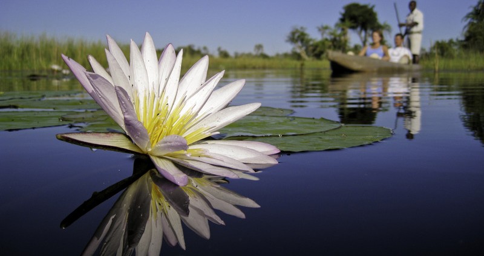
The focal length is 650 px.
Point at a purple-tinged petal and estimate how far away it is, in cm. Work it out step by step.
Position in the image: (102, 141)
Endpoints: (57, 135), (142, 150)
Size in pixels = sqrt((142 - 57)^2 + (150 - 135)^2) = 86 px
Physical size ≈ 4.8 cm
Distance = focal length * physical size / size in pixels = 650 * 4.8 / 86 = 36.3 cm
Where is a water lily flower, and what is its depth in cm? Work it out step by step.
Position in the image: (168, 112)
Endpoints: (63, 58), (275, 163)
Size in pixels = sqrt((275 - 63)^2 + (163 - 58)^2) = 237 px
Physical size ≈ 13.8 cm
Distance = focal length * physical size / size in pixels = 650 * 13.8 / 237 = 37.8 cm
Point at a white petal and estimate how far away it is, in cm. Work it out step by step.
Position in the image: (236, 153)
Endpoints: (190, 145), (276, 161)
Size in pixels = sqrt((276 - 190)^2 + (161 - 145)^2) = 87 px
Physical size ≈ 5.1 cm
Distance = focal length * physical size / size in pixels = 650 * 5.1 / 87 = 38.1 cm
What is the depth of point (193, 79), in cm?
40.7
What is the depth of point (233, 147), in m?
0.377
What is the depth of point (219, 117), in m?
0.399
